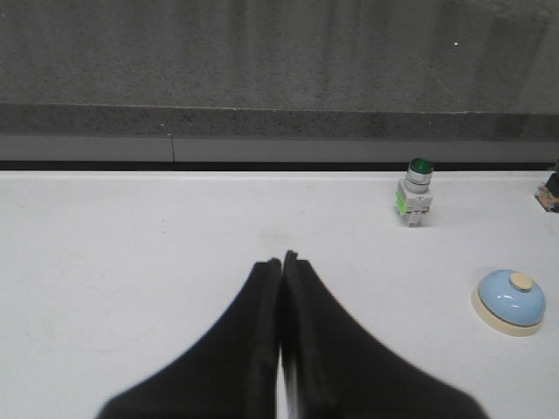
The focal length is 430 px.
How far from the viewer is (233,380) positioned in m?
0.06

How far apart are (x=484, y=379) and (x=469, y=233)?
18.7 centimetres

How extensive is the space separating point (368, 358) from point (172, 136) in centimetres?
50.0

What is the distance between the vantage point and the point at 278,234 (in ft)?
1.61

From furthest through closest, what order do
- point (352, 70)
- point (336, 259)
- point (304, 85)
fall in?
point (352, 70), point (304, 85), point (336, 259)

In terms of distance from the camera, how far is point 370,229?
1.669 ft

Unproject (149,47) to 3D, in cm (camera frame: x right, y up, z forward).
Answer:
(-19.6, 21.5, 64.9)

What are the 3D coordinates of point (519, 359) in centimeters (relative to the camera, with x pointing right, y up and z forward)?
(21.4, -15.2, 38.7)

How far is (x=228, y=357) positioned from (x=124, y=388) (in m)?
0.32

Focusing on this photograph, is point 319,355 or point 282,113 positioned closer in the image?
point 319,355

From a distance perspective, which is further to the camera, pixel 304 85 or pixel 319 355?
pixel 304 85

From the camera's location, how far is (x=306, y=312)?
9.0cm

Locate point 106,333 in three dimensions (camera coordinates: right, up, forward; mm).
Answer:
(-153, -126, 379)

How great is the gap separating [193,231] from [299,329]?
41.2 cm

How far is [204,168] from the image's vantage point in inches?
22.93

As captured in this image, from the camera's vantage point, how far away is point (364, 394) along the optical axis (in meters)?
0.06

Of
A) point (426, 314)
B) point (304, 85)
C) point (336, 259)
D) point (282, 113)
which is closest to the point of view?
point (426, 314)

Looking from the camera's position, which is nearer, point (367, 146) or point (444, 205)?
point (444, 205)

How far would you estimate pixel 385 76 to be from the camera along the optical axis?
2.034ft

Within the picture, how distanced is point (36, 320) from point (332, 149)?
39.1cm

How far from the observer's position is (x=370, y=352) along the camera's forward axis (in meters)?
0.07

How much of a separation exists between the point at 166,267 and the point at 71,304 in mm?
91

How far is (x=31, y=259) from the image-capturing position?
0.44 m
